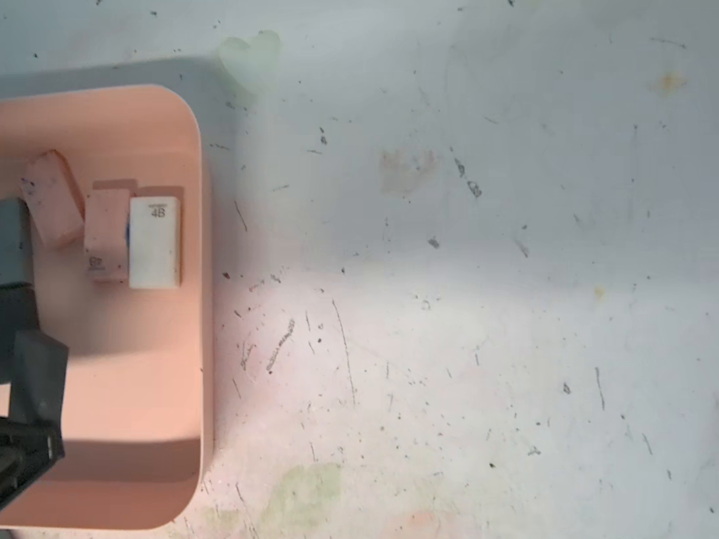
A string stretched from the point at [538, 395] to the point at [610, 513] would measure 5.9 centimetres.
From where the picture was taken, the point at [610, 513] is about 22.2 centimetres away.
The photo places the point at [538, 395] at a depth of 23.0 centimetres.
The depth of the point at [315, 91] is 25.4 centimetres.
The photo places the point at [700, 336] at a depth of 24.1 centimetres.
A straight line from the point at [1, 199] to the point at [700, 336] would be 36.1 centimetres long.
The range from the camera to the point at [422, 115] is 25.4 centimetres.
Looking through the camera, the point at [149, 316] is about 22.4 centimetres away.
